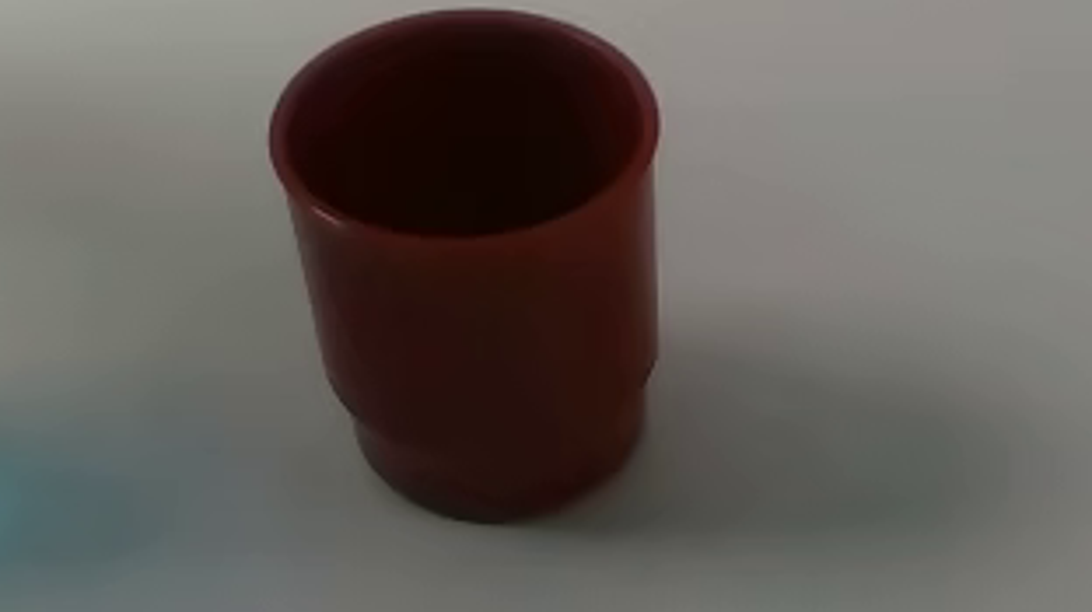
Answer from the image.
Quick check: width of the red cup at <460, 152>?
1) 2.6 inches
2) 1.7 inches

1

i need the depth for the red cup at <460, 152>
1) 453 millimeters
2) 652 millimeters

1

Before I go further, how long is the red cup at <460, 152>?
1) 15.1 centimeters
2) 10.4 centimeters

2

